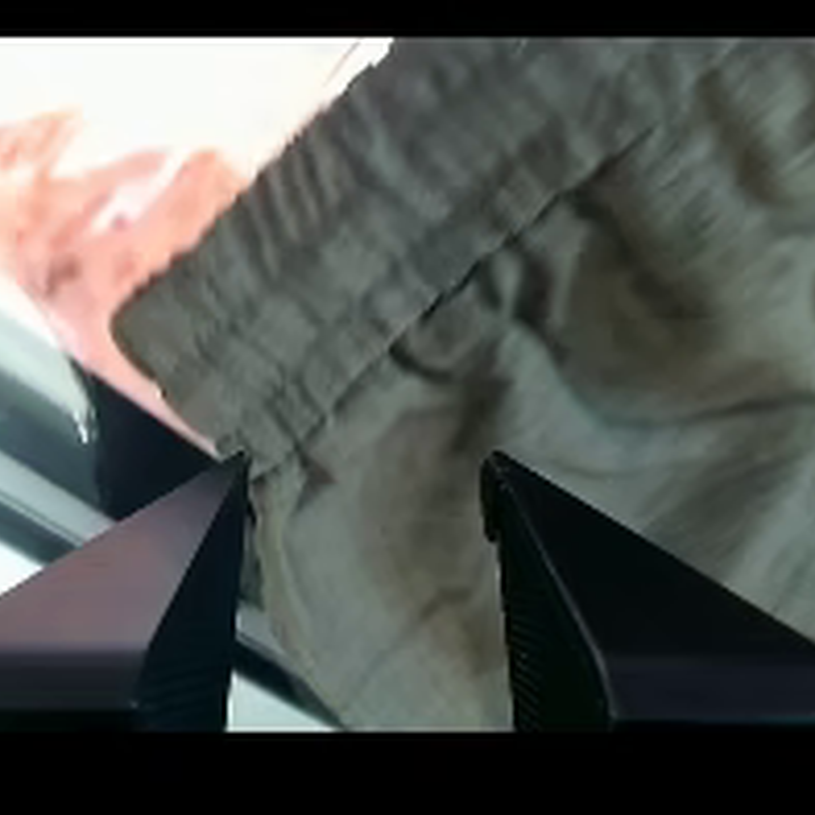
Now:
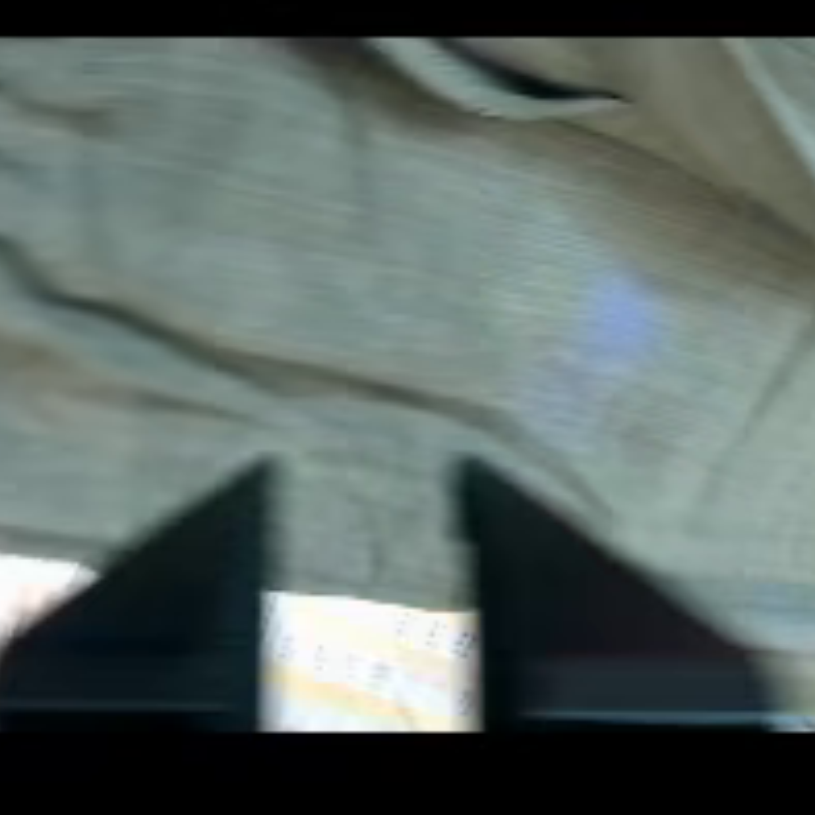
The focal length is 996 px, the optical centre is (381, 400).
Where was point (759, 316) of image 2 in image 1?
out of view
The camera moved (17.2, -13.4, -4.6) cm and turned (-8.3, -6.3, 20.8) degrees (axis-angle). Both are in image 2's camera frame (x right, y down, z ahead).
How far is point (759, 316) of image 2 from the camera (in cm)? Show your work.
Match in image 1: out of view, so can't triangulate
Estimated depth ≈ 33.6 cm
